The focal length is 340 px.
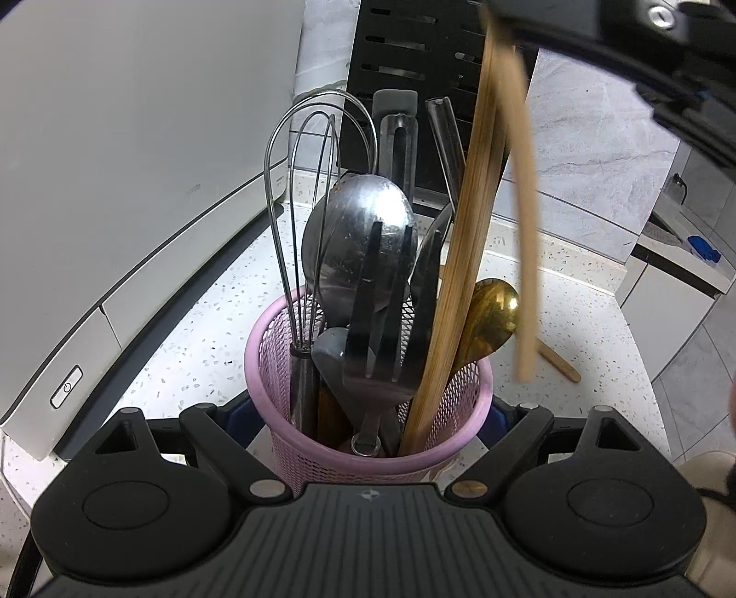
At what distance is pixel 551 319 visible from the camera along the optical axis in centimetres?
32.3

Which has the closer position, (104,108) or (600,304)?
(104,108)

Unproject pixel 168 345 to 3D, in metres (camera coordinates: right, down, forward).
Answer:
(-0.149, 0.021, 0.232)

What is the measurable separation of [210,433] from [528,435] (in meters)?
0.088

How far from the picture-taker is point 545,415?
95mm

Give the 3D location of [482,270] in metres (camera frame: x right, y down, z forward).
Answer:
(0.133, -0.053, 0.369)

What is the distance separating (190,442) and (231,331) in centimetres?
17.6

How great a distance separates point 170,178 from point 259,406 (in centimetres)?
17.8

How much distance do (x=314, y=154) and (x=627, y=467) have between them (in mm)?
409

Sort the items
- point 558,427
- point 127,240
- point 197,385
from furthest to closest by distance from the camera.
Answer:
point 197,385 > point 127,240 > point 558,427

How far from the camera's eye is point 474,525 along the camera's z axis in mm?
53

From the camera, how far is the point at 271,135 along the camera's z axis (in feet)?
1.014

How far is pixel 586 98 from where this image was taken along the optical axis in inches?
10.16

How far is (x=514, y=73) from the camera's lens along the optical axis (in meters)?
0.060

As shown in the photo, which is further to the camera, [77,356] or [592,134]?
[592,134]

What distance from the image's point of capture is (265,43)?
22.4cm

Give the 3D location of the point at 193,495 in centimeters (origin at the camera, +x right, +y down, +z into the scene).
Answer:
(-3.5, 3.7, 5.8)

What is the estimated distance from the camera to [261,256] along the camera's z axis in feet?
1.078

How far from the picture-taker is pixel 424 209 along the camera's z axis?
343 millimetres

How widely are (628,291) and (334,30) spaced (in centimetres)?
116.3

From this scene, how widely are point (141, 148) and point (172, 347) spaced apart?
145 mm

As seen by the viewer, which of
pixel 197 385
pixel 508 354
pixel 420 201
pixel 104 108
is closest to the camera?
pixel 104 108

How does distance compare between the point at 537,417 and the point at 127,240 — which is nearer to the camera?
the point at 537,417
